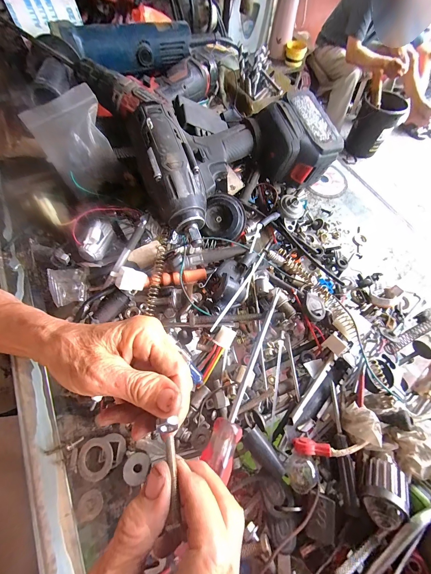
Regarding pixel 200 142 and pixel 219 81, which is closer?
pixel 200 142

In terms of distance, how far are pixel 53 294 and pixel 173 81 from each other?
0.363 meters

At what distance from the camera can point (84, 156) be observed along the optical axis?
0.317 metres

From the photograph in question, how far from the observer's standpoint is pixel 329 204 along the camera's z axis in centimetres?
38.1

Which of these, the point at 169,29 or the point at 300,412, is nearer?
the point at 300,412

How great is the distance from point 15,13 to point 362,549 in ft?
3.196

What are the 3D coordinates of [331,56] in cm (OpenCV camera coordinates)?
(89.7, -177.9, 188.3)

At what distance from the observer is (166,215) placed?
28.3 cm

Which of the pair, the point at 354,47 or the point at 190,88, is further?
the point at 354,47

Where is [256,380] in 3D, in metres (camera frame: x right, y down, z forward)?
(0.043, 0.098, 0.255)

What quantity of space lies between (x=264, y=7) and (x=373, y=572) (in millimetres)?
2460

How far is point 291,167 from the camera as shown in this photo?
1.135 feet

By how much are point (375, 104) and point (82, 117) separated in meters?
2.561

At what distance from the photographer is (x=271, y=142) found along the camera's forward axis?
1.138 feet

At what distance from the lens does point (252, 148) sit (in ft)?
1.149

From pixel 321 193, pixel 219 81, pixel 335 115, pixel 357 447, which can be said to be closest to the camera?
pixel 357 447

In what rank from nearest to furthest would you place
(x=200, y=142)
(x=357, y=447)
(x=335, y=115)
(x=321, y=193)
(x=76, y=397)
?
(x=357, y=447)
(x=76, y=397)
(x=200, y=142)
(x=321, y=193)
(x=335, y=115)

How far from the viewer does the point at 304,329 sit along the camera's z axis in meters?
0.276

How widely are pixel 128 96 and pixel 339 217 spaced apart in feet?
1.144

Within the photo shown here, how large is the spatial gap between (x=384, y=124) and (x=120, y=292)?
2.449 metres

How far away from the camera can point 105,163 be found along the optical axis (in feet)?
1.070

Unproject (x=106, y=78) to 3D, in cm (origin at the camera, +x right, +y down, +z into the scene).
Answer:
(-15.3, -29.2, 34.2)

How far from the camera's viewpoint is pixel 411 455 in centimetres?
19.3
